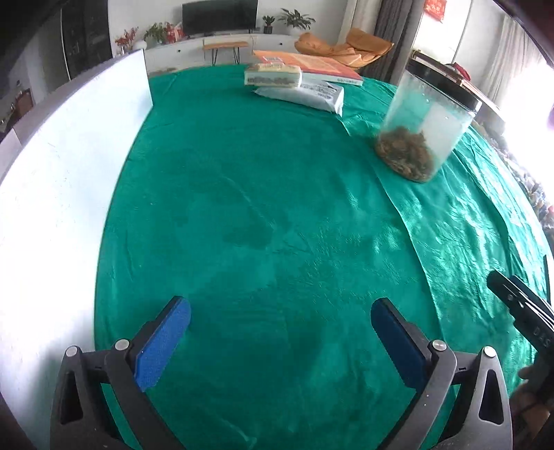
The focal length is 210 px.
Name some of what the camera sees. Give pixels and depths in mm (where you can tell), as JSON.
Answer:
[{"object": "clear plastic jar", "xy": [426, 120]}, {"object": "small printed tissue pack", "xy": [273, 74], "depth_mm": 221}, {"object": "white board", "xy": [69, 173]}, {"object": "green cloth", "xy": [277, 207], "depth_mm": 155}, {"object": "white soft pack", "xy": [305, 96], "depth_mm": 236}, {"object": "orange book", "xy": [311, 64], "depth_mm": 317}]

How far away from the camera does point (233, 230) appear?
0.467ft

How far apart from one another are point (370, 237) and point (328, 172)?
7.0 cm

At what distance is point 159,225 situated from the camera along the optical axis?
0.138 metres

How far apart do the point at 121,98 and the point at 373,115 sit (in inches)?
13.40

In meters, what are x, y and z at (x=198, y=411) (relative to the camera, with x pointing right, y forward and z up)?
(-0.045, 0.083, -0.095)

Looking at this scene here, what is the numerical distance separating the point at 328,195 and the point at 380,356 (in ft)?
0.409

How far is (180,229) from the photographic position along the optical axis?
138mm

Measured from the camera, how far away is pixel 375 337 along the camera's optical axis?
11.5cm

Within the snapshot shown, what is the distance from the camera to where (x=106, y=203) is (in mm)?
140

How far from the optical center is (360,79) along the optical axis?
326mm

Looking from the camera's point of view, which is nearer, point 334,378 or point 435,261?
point 334,378

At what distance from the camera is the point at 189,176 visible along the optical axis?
0.164 metres

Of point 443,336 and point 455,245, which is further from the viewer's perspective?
point 455,245

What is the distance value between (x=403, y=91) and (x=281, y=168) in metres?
0.136

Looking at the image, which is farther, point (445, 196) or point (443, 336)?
point (445, 196)

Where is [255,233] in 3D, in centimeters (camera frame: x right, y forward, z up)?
(-1.6, 14.3, 0.4)

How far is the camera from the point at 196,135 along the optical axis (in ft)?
0.639
